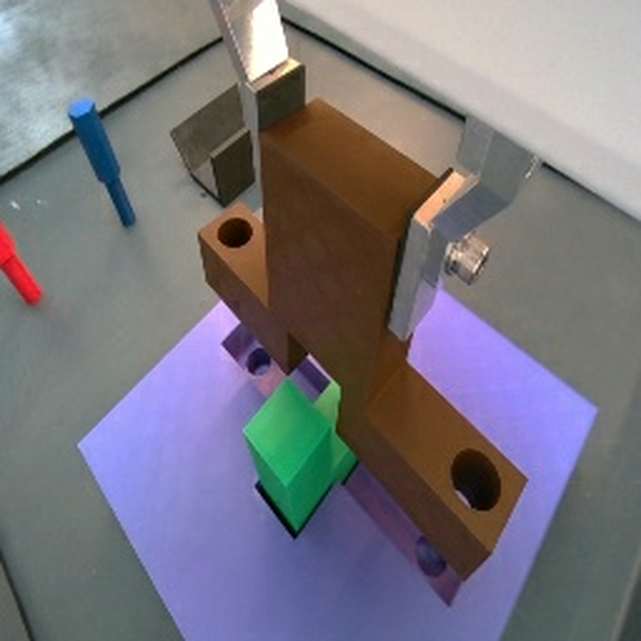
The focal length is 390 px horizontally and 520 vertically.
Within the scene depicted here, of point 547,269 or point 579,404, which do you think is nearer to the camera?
point 579,404

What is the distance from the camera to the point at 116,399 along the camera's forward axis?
32.0 cm

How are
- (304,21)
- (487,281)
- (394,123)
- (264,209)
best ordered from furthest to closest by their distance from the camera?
(304,21)
(394,123)
(487,281)
(264,209)

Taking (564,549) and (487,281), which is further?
(487,281)

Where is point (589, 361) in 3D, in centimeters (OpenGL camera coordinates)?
(22.3, -2.3, -31.3)

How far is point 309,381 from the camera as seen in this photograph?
282 mm

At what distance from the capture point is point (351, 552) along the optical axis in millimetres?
208

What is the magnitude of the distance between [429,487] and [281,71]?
13.0 centimetres

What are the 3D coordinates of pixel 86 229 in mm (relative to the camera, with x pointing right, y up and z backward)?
(-243, 76, -417)

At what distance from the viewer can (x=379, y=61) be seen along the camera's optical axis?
521 millimetres

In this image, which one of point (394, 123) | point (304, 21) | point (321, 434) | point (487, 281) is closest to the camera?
point (321, 434)

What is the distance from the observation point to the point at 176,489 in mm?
228

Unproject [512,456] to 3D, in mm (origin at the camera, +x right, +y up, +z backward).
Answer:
(116, -58, -227)

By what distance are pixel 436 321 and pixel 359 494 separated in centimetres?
10.3

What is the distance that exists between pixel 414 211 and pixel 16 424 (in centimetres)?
34.5

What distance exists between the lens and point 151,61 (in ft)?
1.760

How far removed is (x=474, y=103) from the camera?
6.9 centimetres

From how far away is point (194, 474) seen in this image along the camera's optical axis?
232mm

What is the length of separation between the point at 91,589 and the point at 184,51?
0.523 m

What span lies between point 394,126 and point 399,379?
35.7cm

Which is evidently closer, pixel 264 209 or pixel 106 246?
pixel 264 209

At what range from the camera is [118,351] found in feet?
1.120

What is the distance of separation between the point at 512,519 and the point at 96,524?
0.886ft
